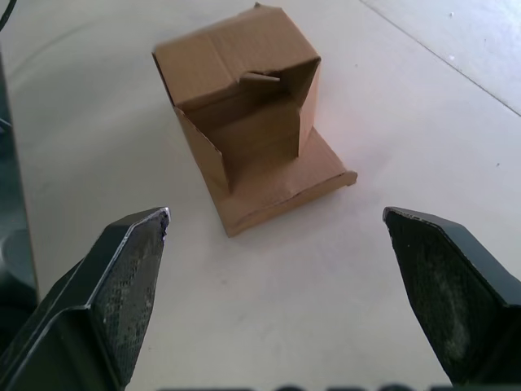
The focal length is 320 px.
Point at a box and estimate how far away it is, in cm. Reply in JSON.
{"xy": [239, 76], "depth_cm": 19.6}
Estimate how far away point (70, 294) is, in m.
0.058
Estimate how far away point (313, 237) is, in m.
0.206
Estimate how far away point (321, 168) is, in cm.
21.8
